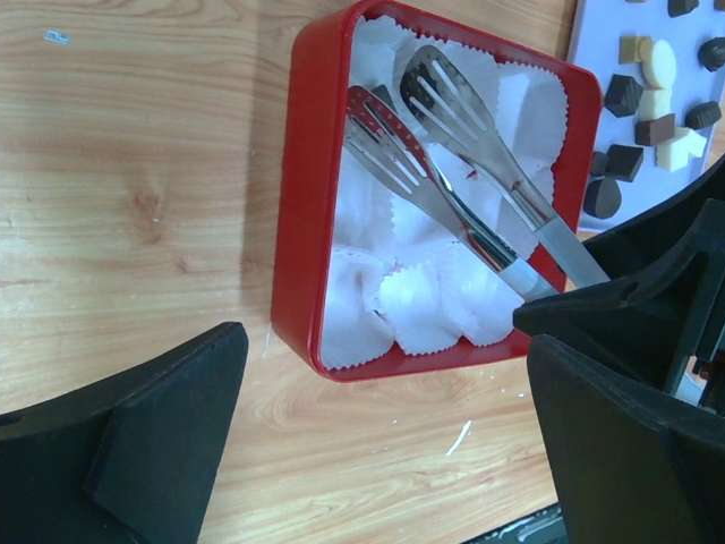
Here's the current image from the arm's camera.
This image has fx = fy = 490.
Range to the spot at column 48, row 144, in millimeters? 216
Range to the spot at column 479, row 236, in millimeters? 236
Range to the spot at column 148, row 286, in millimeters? 250
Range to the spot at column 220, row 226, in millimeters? 260
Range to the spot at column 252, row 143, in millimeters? 258
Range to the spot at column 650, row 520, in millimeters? 76
